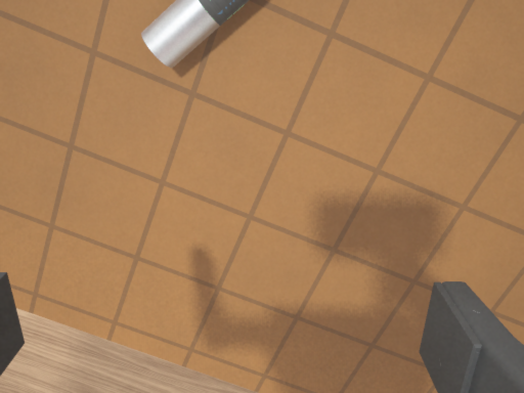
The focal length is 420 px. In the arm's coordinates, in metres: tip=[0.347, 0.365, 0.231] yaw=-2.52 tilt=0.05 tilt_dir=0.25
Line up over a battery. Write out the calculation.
Battery: pixel (186, 27)
Where the gripper would land: (254, 163)
Gap right in the image ≈ -0.030 m
Gap up in the image ≈ 0.070 m
Image right, in the arm's axes = (cos(yaw), sin(yaw)) = (cos(-2.52), sin(-2.52)) = (-0.813, -0.582)
Image up, in the arm's axes = (-sin(yaw), cos(yaw)) = (0.582, -0.813)
Move = gap right · image right + gap up · image up = -0.030 · (-0.813, -0.582) + 0.070 · (0.582, -0.813) = (0.065, -0.039) m
Goal = tip + move = (0.347, 0.365) + (0.065, -0.039) = (0.412, 0.326) m
Length of the move = √(0.065² + (-0.039)²) = 0.076 m
Lined up to begin with (within 0.02 m)? 0.076 ≥ 0.02, so no
